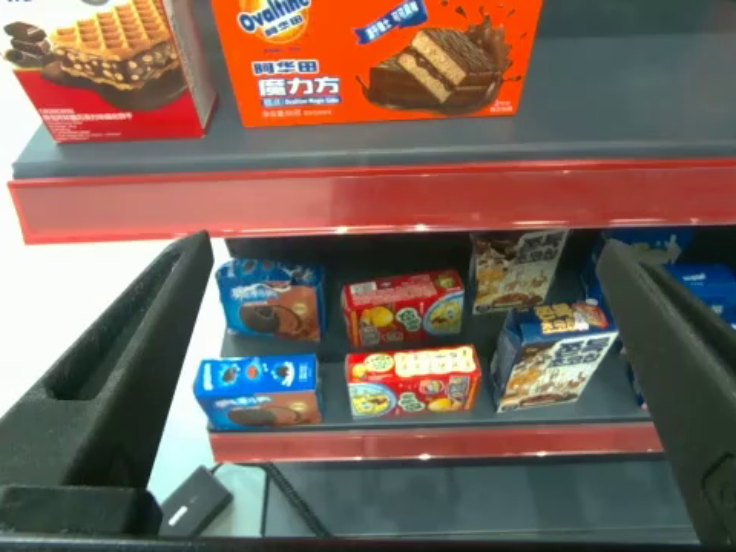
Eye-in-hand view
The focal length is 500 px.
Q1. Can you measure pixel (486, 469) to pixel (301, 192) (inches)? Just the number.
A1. 31.6

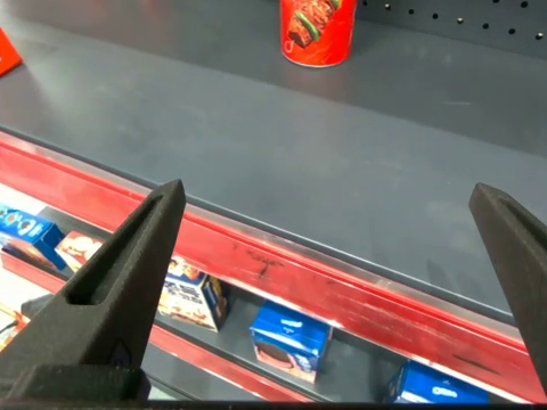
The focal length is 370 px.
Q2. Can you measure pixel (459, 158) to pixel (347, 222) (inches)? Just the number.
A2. 4.7

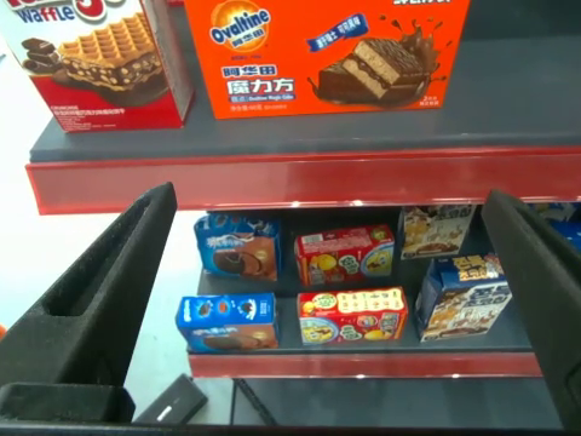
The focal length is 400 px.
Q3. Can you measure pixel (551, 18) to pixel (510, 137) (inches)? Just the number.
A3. 8.0

